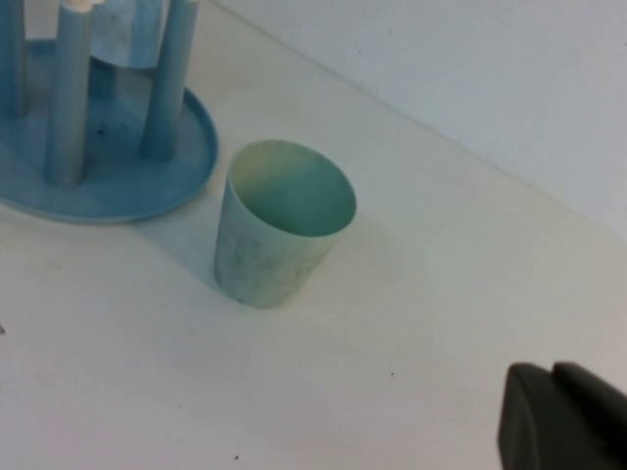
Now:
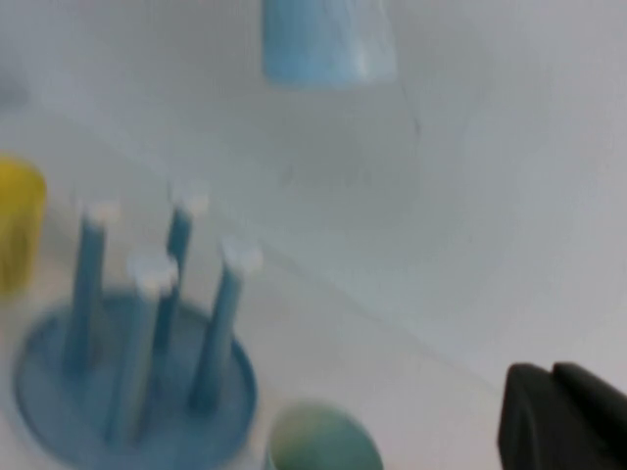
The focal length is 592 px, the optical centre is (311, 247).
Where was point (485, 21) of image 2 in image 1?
out of view
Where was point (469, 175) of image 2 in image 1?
out of view
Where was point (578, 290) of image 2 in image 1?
[576, 52]
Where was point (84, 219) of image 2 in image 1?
out of view
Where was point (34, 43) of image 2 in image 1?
out of view
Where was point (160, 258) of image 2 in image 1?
out of view
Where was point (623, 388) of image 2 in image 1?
[606, 162]
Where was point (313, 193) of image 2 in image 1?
out of view
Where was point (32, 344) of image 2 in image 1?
out of view
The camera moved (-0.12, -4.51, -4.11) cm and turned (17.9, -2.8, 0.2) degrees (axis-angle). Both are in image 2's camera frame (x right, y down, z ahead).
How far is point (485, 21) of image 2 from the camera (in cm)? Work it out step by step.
Match in image 1: out of view, so can't triangulate
Depth by eye ≈ 51.7 cm
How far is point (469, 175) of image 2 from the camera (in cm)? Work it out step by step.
Match in image 1: out of view, so can't triangulate
Depth by eye ≈ 57.6 cm
